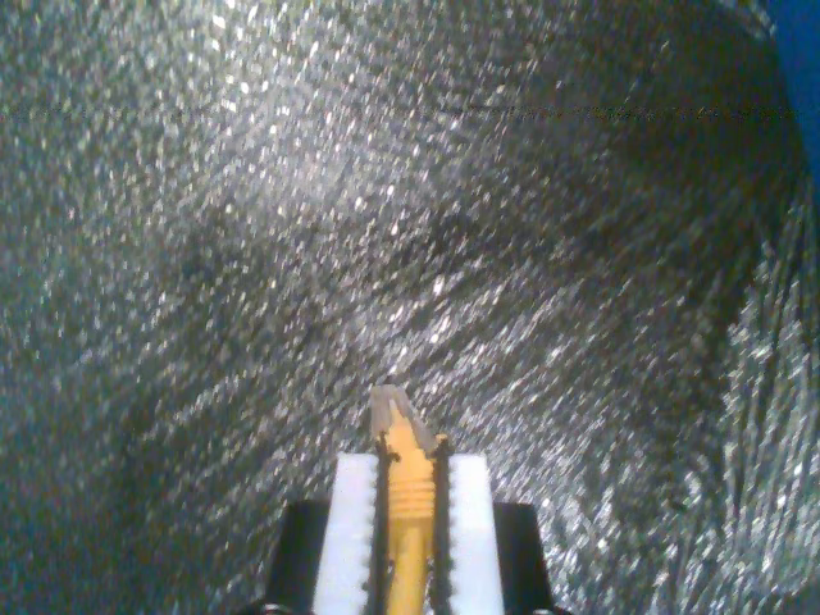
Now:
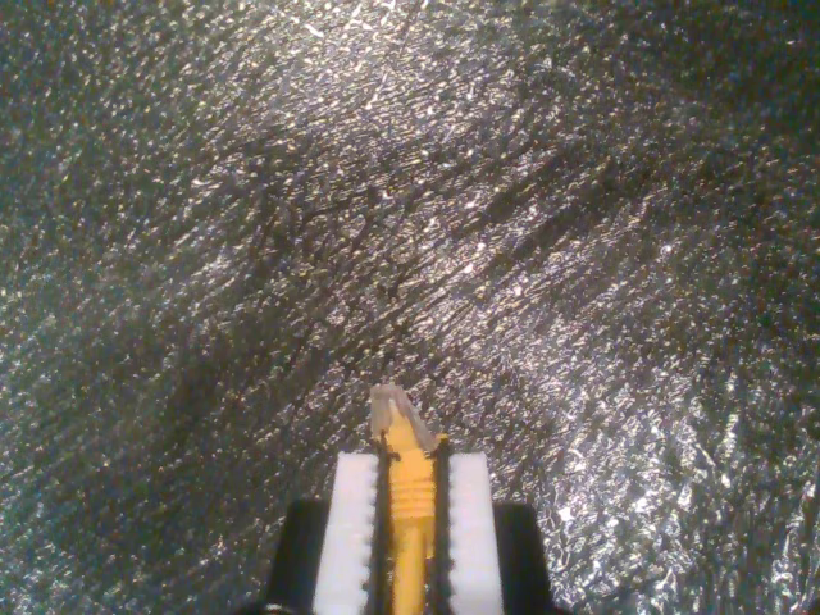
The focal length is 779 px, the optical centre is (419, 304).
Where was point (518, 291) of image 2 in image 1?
[433, 390]
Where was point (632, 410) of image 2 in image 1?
[526, 489]
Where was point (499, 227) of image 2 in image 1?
[417, 337]
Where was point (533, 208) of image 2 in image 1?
[445, 321]
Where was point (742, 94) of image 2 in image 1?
[610, 233]
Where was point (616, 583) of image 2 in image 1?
out of view
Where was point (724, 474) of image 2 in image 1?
[601, 542]
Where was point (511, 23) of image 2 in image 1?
[428, 174]
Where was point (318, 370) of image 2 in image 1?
[264, 458]
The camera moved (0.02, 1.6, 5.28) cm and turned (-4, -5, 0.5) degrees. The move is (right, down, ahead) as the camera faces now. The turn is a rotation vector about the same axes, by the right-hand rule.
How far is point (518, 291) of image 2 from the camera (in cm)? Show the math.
Same point in image 1: (433, 390)
Lens distortion: small
Without the rotation = (433, 390) rotated by (4, 5, -0.5) degrees = (502, 335)
Parallax in y = 335 - 291 = 44 px
Pixels from centre = 335 - 304 = 31 px
Depth = (focal length * move down - pixels from centre * move ahead) / parallax = (779 * 1.6 - 31 * 5.28) / 44 = (1246.4 - 163.68) / 44 = 1082.72 / 44 = 24.6 cm
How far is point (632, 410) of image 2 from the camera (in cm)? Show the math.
Same point in image 1: (526, 489)
Lens distortion: small
Without the rotation = (526, 489) rotated by (4, 5, -0.5) degrees = (596, 434)
Parallax in x = 596 - 632 = -36 px
Pixels from centre = 596 - 419 = 177 px
Depth = (focal length * move right - pixels from centre * move ahead) / parallax = (779 * 0.02 - 177 * 5.28) / (-36) = (15.58 - 934.56) / (-36) = -918.98 / (-36) = 25.5 cm
